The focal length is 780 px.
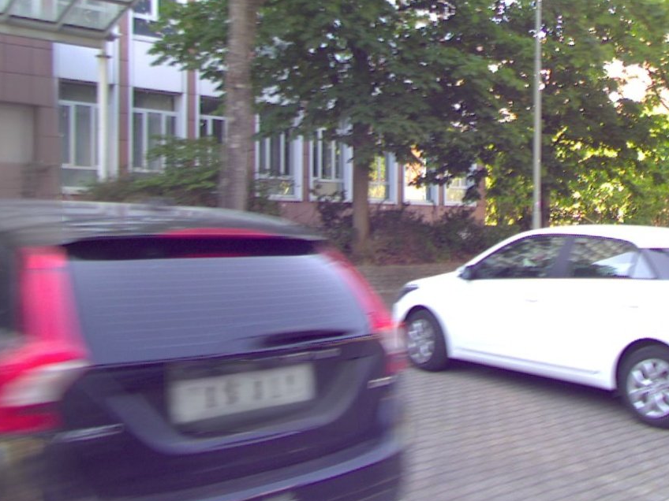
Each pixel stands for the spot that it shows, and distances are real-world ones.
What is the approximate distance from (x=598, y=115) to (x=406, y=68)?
7.98m

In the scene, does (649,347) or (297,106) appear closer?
(649,347)

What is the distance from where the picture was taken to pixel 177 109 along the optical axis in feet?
72.3

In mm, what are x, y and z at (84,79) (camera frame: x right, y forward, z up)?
(-6285, 20397, 4199)

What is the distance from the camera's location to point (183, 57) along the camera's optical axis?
51.1 ft

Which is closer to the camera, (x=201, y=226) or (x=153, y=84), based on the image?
(x=201, y=226)

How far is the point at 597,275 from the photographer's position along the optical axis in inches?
248

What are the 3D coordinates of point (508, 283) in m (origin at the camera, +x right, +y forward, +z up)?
(1.58, 6.98, -0.29)

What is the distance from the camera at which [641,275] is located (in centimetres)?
601

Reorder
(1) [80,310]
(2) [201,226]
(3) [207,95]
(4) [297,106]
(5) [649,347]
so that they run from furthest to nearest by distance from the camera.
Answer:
(3) [207,95] → (4) [297,106] → (5) [649,347] → (2) [201,226] → (1) [80,310]

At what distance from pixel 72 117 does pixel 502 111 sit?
1127 cm

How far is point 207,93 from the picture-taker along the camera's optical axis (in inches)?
880

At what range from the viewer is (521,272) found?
6.97m

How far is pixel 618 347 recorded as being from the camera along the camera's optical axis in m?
6.03

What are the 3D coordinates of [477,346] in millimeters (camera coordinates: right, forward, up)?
(1353, 7281, -871)

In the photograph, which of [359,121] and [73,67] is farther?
[73,67]

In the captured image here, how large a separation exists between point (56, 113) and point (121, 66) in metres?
2.09

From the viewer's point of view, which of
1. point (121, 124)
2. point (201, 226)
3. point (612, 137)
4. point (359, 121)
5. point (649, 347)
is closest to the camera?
point (201, 226)

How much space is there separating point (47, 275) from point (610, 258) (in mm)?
4943

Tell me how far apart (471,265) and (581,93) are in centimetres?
1255

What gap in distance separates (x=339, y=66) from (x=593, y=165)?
11251mm

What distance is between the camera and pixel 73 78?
66.5 ft

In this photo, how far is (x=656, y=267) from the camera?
5897mm
